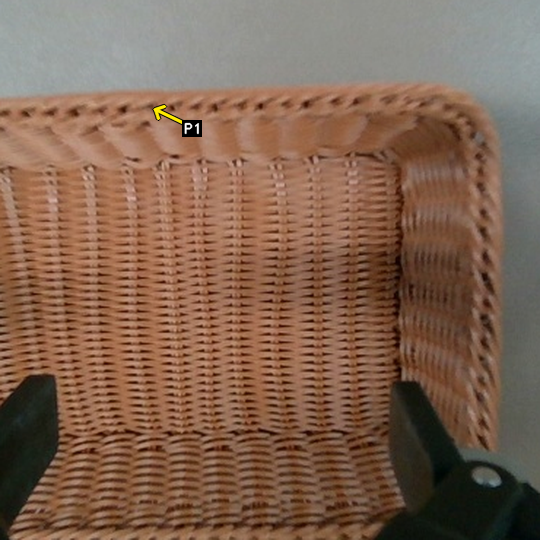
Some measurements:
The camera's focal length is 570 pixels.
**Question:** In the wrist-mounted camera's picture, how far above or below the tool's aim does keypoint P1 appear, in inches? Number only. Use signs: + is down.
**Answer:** -3.7

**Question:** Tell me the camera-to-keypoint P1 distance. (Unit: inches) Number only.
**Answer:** 10.7

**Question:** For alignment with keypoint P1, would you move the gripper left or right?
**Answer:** left

